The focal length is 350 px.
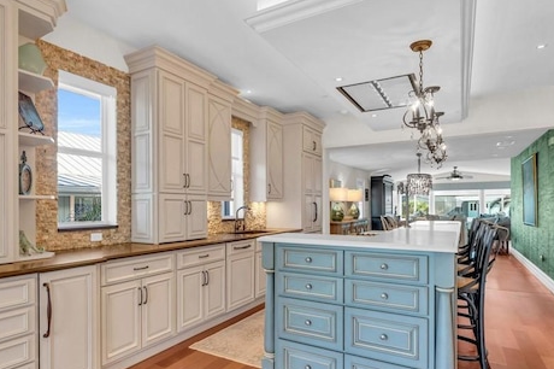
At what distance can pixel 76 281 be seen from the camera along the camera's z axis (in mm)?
2199

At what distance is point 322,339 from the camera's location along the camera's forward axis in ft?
7.35

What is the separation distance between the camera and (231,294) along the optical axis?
401cm

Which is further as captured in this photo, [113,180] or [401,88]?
[401,88]

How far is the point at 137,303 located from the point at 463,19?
326cm

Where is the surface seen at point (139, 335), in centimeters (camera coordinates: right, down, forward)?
(-114, 125, 274)

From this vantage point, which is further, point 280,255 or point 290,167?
point 290,167

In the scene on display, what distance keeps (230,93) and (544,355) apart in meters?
4.14

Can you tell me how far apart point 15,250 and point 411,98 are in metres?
4.35

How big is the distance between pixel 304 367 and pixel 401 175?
1410cm

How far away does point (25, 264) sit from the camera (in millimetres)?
2050

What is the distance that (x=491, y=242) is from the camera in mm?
2426

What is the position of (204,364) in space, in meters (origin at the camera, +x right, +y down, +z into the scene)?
(-0.61, 1.50, 2.81)

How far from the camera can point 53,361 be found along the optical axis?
2034 mm

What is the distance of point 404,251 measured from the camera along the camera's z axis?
2078 millimetres

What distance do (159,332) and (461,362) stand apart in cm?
262

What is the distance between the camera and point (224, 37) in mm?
3481

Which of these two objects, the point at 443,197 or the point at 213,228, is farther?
the point at 443,197

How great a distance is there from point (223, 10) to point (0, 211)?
226 centimetres

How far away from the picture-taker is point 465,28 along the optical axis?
296 centimetres

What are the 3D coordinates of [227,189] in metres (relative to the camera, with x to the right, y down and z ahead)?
(-0.65, 0.07, 4.45)

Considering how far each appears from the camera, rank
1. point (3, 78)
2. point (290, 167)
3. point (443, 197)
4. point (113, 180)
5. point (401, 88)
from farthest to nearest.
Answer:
1. point (443, 197)
2. point (290, 167)
3. point (401, 88)
4. point (113, 180)
5. point (3, 78)

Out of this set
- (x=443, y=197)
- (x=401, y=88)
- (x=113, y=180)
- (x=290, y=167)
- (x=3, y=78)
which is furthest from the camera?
(x=443, y=197)
